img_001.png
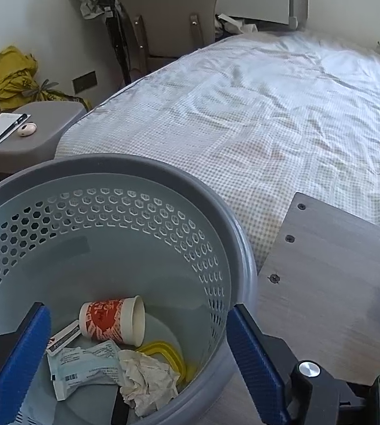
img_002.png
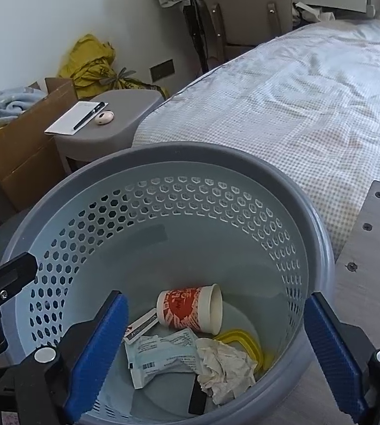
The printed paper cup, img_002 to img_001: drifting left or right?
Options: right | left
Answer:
left
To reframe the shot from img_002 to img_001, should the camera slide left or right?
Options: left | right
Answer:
right
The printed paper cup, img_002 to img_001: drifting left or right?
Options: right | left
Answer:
left
